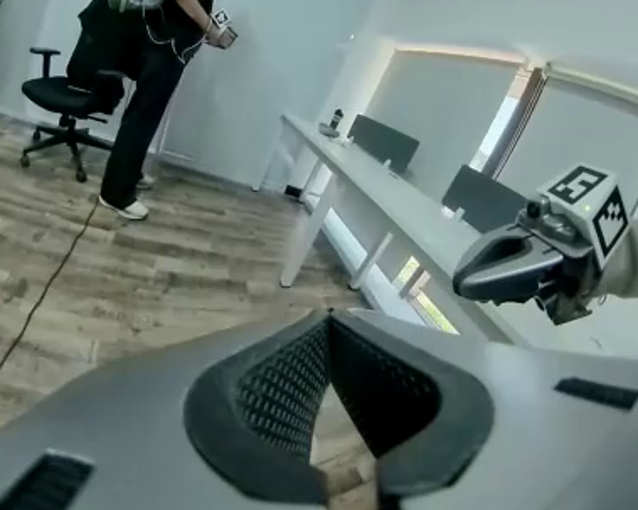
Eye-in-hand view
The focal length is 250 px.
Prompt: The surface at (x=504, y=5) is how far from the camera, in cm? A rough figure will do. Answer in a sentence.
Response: The surface at (x=504, y=5) is at a depth of 79 centimetres.

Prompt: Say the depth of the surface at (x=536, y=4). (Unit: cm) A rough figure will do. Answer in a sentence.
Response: The camera is separated from the surface at (x=536, y=4) by 64 centimetres.

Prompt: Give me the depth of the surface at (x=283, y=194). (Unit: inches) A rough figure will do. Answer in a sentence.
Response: Along the camera's viewing axis, the surface at (x=283, y=194) is 93 inches out.

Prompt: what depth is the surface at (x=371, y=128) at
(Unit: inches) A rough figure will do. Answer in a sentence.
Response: From where the picture was taken, the surface at (x=371, y=128) is about 64 inches away.

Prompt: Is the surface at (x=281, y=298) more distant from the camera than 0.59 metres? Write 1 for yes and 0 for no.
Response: 1

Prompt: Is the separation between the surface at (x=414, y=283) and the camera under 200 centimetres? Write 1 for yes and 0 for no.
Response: 1

